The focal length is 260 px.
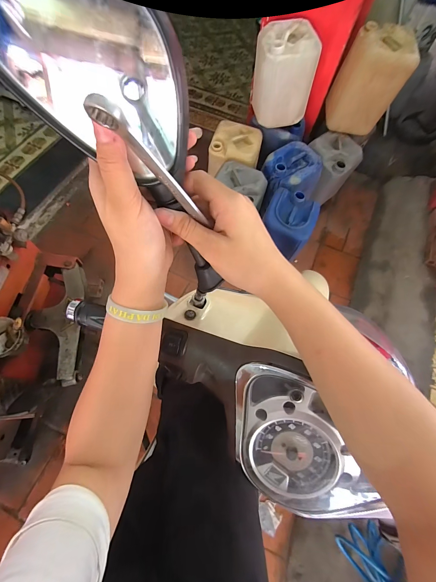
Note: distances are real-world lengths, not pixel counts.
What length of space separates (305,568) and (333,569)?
10.4cm

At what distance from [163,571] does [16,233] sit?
976 millimetres

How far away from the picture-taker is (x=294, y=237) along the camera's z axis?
3.942 feet

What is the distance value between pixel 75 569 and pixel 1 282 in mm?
995

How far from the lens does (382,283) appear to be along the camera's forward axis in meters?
1.549

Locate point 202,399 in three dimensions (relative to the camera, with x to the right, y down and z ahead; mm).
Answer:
(-26, 175, 427)

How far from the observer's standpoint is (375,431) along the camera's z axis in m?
0.196

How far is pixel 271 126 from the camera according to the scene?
1428 millimetres

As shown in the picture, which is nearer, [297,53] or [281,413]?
[281,413]

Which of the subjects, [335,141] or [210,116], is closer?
[335,141]

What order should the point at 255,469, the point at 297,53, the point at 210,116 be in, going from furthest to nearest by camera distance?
the point at 210,116 → the point at 297,53 → the point at 255,469

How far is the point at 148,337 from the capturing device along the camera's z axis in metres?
0.246

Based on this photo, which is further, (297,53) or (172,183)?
(297,53)

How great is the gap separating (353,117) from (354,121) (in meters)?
0.022

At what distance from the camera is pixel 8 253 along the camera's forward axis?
877 mm

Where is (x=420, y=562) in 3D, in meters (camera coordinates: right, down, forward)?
(0.143, 0.191, 0.186)

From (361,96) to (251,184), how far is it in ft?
2.513

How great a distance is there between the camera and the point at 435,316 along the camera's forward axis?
145.7 centimetres

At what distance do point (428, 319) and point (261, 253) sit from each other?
5.473 ft

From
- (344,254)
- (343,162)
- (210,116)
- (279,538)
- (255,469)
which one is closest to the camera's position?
(255,469)

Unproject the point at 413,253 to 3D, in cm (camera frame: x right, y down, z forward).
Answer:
(120.3, -23.2, 162.6)

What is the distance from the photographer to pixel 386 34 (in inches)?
51.95

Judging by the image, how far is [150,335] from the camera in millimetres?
249
